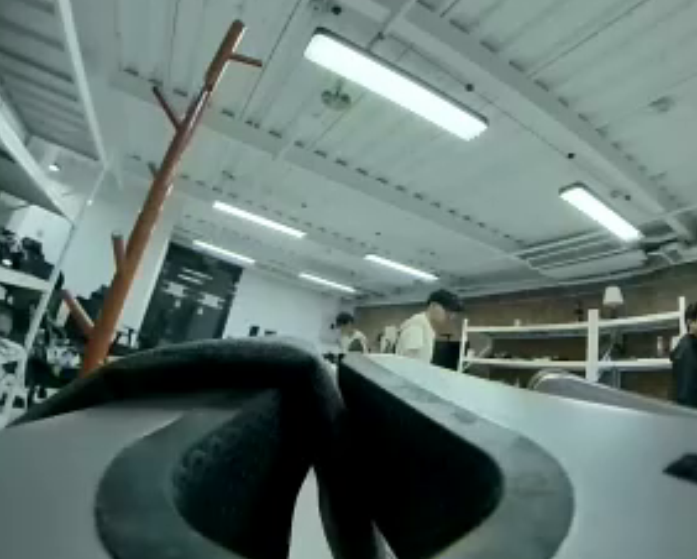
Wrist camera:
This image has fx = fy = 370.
true distance pixel (x=371, y=201) to pixel (x=58, y=23) = 3.69 metres
pixel (x=203, y=11) depth (from camera) = 1.90 metres
nearer item, pixel (x=65, y=25) vs pixel (x=540, y=238) = Pixel (x=65, y=25)
range offset pixel (x=270, y=253) behind pixel (x=371, y=201) = 1.48 metres
farthest of pixel (x=58, y=23) and pixel (x=564, y=330) = Pixel (x=564, y=330)
point-to-point distance pixel (x=203, y=11)–pixel (x=65, y=25) = 1.39 metres
